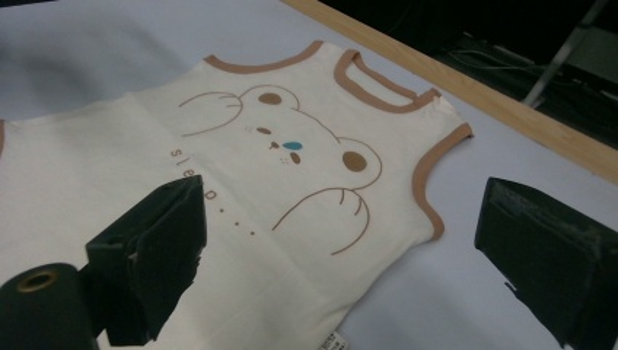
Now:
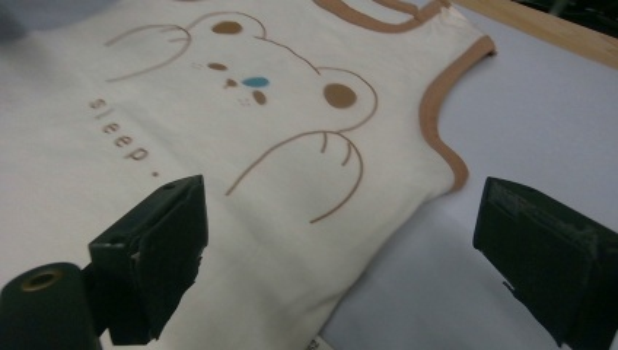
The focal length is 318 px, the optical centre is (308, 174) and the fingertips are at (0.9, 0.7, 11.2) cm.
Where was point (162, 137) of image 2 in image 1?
[226, 183]
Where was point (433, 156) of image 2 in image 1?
[420, 214]
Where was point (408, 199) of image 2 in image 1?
[400, 243]
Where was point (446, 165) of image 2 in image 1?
[429, 221]
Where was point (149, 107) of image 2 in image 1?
[215, 158]
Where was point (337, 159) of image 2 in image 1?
[351, 210]
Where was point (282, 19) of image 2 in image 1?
[312, 95]
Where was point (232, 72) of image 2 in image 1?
[275, 136]
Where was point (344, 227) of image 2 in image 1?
[355, 260]
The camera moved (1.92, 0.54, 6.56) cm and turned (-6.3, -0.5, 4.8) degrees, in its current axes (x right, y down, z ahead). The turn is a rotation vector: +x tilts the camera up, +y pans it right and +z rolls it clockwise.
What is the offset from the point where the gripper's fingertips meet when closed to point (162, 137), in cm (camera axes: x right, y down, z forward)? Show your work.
Match in image 1: (226, 183)
Lens distortion: small
Corrected for the turn = (226, 183) rotated by (6.3, 0.5, -4.8) degrees = (228, 155)
Shift in x = 228 - 162 = 66 px
Pixels from centre = 228 - 308 = -80 px
Depth = (focal length × move right - pixels from centre × move ahead) / shift = (318 × 1.92 - (-80) × 6.56) / 66 = (610.56 - (-524.8)) / 66 = 1135.36 / 66 = 17.2 cm
Right of the camera = (x - centre x) × depth / focal length = (162 - 308) × 17.2 / 318 = -7.9 cm
Down from the camera = (y - centre y) × depth / focal length = (137 - 174) × 17.2 / 318 = -2.0 cm
Offset = (right, down, depth) - fingertips = (-7.9, -2.0, 17.2) - (0.9, 0.7, 11.2) = (-8.8, -2.7, 6.0) cm
Between the fingers? no
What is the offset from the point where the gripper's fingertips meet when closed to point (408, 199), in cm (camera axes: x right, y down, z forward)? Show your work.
Match in image 1: (400, 243)
Lens distortion: small
Corrected for the turn = (400, 243) rotated by (6.3, 0.5, -4.8) degrees = (405, 199)
Shift in x = 405 - 408 = -3 px, too small to triangulate
Depth by eye ≈ 15.2 cm
Right of the camera = (x - centre x) × depth / focal length = (408 - 308) × 15.2 / 318 = 4.8 cm
Down from the camera = (y - centre y) × depth / focal length = (199 - 174) × 15.2 / 318 = 1.2 cm
Offset = (right, down, depth) - fingertips = (4.8, 1.2, 15.2) - (0.9, 0.7, 11.2) = (3.9, 0.5, 4.0) cm
Between the fingers? no
